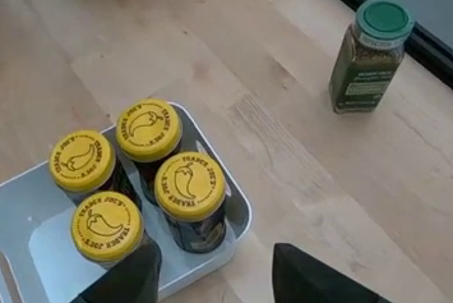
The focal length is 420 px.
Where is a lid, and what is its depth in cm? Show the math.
Location: (149, 133)
Endpoints: (122, 149), (176, 113)
Span in the image = √((176 − 122)² + (149 − 113)²) = 65 px
True span ≈ 4.8 cm
Distance = focal length × true span ÷ span in the image = 420 × 4.8 ÷ 65 = 31.0 cm
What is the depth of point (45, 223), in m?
0.407
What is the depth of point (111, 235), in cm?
27.7
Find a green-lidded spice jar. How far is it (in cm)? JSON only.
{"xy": [370, 55], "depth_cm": 34.3}
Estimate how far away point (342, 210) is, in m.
0.380
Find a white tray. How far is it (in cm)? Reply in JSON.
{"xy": [38, 266], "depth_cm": 39.2}
